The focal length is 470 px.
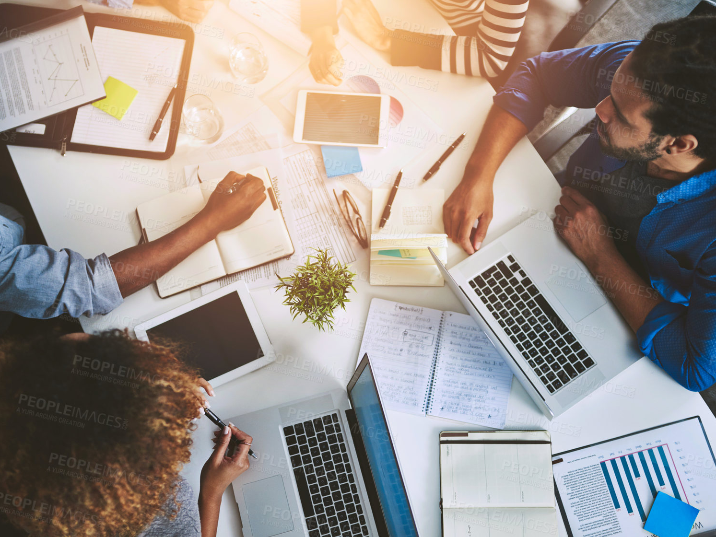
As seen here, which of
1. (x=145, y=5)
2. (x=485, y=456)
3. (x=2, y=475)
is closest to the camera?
(x=2, y=475)

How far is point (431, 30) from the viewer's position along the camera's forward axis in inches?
56.3

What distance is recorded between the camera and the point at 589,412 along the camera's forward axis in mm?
1249

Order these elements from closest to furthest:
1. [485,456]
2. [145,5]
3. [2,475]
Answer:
[2,475] < [485,456] < [145,5]

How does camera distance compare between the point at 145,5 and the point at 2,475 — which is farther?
the point at 145,5

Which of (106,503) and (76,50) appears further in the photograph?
(76,50)

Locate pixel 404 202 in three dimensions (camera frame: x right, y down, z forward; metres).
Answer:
(0.13, -0.19, 1.33)

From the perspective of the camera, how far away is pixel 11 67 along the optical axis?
134 centimetres

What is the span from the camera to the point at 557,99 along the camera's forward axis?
1.42 meters

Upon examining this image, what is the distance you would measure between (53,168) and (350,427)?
1103 mm

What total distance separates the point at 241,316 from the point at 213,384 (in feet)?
0.63

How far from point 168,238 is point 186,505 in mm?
672

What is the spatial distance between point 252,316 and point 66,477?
528 millimetres

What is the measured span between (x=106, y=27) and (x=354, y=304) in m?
1.12

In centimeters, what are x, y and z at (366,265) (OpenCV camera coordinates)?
(2, -1, 130)

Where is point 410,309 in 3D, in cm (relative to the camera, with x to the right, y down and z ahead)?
(14, 11, 127)

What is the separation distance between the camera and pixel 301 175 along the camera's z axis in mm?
1344

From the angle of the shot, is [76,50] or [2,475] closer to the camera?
[2,475]

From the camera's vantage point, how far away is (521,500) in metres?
1.17

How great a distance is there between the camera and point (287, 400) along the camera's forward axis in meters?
1.22

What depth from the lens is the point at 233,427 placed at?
3.88ft

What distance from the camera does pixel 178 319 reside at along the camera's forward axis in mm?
1226

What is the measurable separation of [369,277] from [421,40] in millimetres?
721
